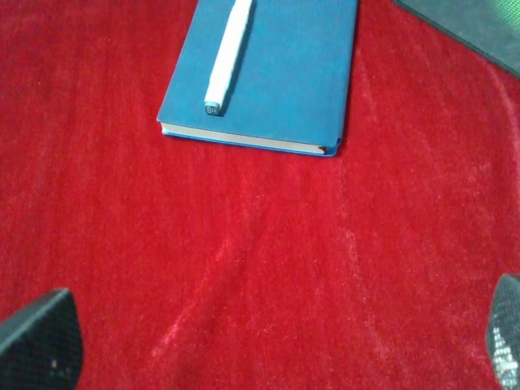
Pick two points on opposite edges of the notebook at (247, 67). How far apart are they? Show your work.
Physical size ~ 15.7 cm
Edges: (178, 60), (348, 79)
Size in the image = sqrt((348 - 178)**2 + (79 - 60)**2) = 171 px
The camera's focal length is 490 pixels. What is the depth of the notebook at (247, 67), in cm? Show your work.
Depth = focal length * physical size / size in the image = 490 * 15.7 / 171 = 45.0 cm
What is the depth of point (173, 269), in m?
0.371
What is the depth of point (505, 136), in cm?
43.0
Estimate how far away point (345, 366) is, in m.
0.334
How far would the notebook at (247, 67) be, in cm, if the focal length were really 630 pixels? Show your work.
Depth = focal length * physical size / size in the image = 630 * 15.7 / 171 = 57.8 cm
